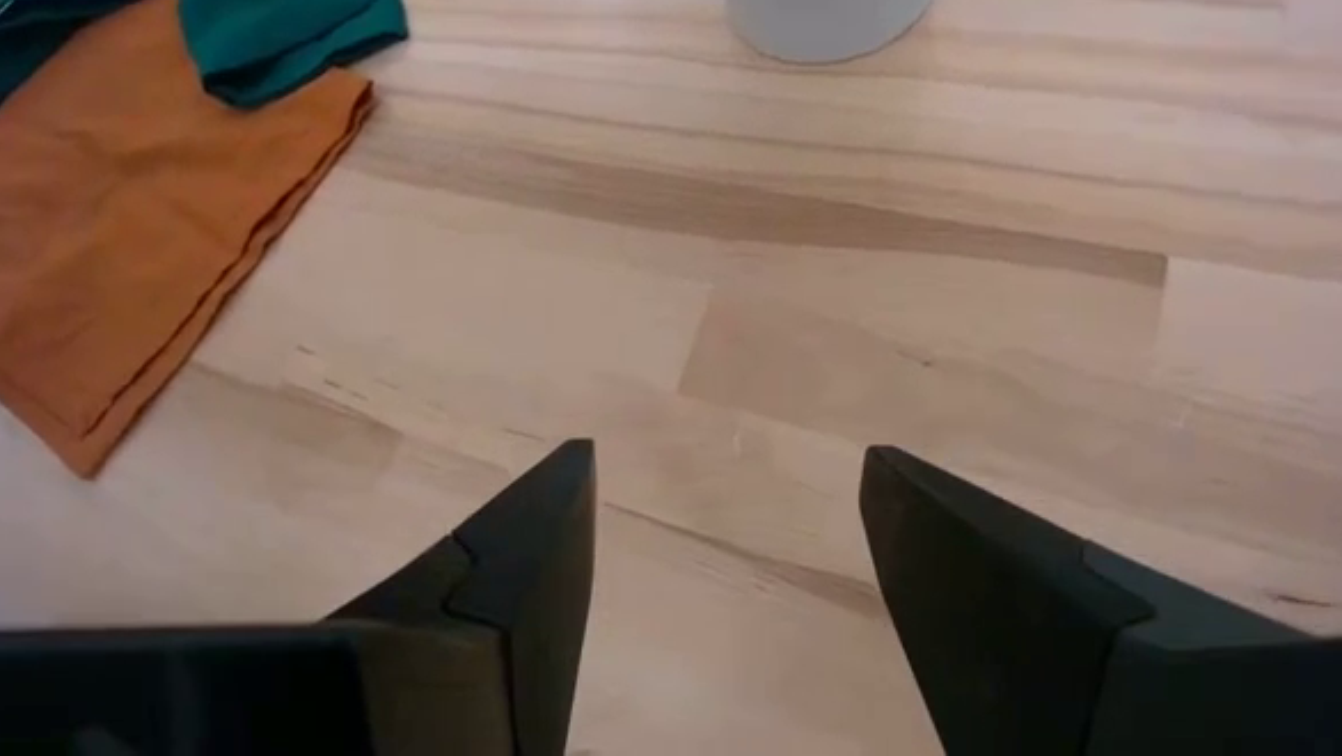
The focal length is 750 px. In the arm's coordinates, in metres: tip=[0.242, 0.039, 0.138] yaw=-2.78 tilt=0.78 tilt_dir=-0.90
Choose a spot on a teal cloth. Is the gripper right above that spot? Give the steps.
Teal cloth: pixel (291, 8)
Going straight down, the gripper lands at: (816, 572)
Error right in the picture: about -0.262 m
Error up in the picture: about 0.307 m
Picture right, in the arm's axes = (cos(yaw), sin(yaw)) = (cos(-2.78), sin(-2.78)) = (-0.935, -0.354)
Picture up, in the arm's axes = (-sin(yaw), cos(yaw)) = (0.354, -0.935)
Move = error right * picture right + error up * picture up = -0.262 * (-0.935, -0.354) + 0.307 * (0.354, -0.935) = (0.354, -0.194) m
New position = tip + move = (0.242, 0.039) + (0.354, -0.194) = (0.596, -0.155) m
Distance to move = sqrt(0.354^2 + (-0.194)^2) = 0.404 m
Lined up (within 0.02 m)? 0.404 >= 0.02, so no
